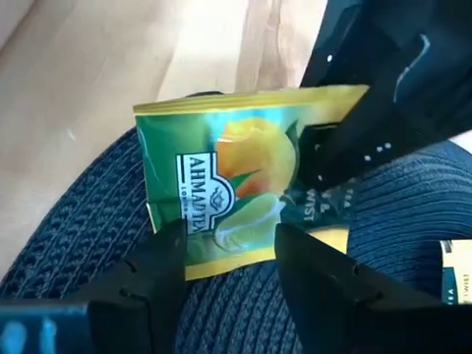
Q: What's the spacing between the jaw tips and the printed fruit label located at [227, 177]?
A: around 2.2 centimeters
